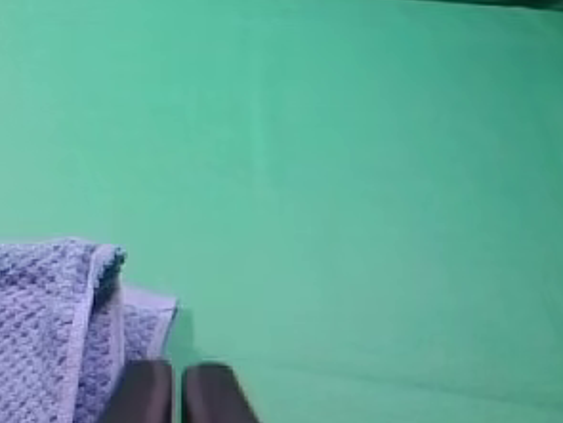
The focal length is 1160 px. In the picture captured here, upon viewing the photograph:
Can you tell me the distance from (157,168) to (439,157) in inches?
6.59

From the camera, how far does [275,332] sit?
0.593m

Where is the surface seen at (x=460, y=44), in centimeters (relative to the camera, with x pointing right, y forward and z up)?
(11.8, 78.9, 11.1)

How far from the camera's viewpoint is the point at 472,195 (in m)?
0.681

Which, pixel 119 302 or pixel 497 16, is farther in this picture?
pixel 497 16

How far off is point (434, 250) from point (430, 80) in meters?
0.154

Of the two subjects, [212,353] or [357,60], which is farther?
[357,60]

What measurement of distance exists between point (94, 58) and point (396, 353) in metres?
0.303

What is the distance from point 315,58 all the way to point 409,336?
24.0 cm

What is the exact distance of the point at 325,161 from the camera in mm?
693

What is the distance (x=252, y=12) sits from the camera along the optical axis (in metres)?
0.811

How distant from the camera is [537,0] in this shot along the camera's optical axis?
88.1cm

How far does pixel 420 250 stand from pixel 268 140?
0.121 m

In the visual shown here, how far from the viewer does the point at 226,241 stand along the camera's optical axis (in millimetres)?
638

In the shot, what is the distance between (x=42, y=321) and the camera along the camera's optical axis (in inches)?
20.48

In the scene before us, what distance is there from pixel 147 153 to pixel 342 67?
0.151m

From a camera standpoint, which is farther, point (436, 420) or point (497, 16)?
point (497, 16)

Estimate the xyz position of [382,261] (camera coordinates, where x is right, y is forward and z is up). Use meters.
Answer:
(0.054, 0.636, -0.027)

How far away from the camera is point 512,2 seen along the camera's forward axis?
881 mm

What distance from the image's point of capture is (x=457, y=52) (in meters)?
0.783

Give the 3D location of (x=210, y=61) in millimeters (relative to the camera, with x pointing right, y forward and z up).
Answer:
(-46, 763, 99)
